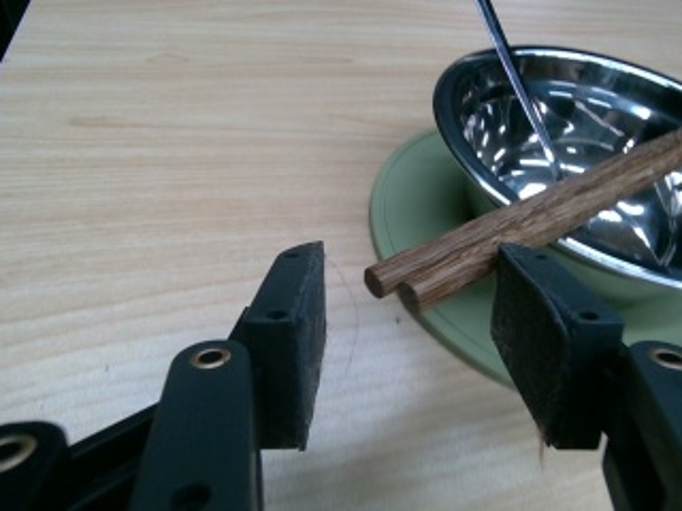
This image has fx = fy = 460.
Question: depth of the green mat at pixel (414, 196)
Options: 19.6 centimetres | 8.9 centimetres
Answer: 19.6 centimetres

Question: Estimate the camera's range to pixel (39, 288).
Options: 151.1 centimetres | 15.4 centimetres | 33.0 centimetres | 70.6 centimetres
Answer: 15.4 centimetres

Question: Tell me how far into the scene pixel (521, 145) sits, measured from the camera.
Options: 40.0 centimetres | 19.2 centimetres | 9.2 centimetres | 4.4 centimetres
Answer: 19.2 centimetres

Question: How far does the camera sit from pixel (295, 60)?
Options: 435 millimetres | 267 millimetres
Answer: 267 millimetres

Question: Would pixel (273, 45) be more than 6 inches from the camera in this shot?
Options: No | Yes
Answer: Yes

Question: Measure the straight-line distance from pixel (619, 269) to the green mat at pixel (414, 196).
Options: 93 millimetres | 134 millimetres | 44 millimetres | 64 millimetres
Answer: 93 millimetres

